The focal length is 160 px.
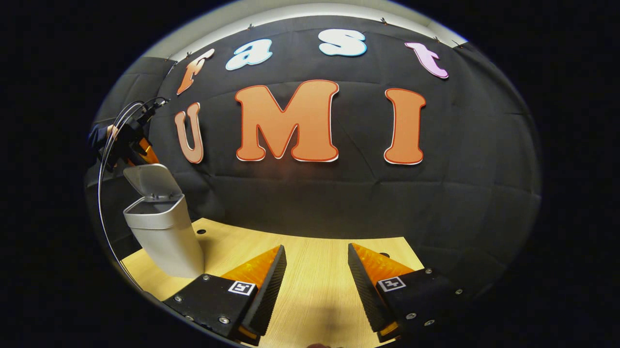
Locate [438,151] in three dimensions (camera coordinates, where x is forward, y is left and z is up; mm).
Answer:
(381, -432, 106)

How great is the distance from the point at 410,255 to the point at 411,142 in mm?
425

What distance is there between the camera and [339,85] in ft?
1.25

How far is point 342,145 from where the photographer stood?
425 mm

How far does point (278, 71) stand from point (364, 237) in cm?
75.0

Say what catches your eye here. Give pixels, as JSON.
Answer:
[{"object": "bin", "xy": [162, 232]}]

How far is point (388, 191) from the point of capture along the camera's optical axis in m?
0.45

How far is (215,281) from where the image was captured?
63 millimetres

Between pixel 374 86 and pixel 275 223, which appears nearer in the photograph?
pixel 374 86

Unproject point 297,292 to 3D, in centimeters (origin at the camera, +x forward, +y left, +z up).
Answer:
(28.6, 3.3, -32.4)

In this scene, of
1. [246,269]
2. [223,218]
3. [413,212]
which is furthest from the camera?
[223,218]

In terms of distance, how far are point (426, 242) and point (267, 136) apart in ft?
2.62

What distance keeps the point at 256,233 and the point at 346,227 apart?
1.209 feet

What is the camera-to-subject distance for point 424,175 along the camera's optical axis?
16.22 inches

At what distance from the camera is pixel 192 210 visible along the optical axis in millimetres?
637

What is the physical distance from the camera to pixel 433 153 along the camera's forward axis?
387mm

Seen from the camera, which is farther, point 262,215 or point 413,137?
point 262,215

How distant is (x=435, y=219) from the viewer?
450mm
